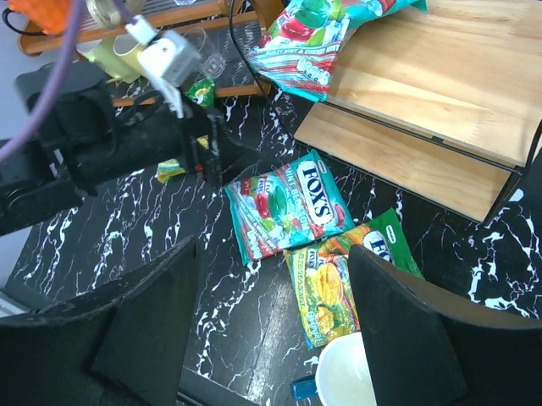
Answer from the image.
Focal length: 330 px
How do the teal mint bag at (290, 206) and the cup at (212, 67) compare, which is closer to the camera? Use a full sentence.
Of the cup at (212, 67) and the teal mint bag at (290, 206), the one nearer the lens is the teal mint bag.
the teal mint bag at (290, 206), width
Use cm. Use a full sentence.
The physical width of the teal mint bag at (290, 206) comes out to 16.2 cm.
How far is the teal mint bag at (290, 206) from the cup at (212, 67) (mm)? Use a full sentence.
In the real scene, the teal mint bag at (290, 206) and the cup at (212, 67) are separated by 323 mm, point to point.
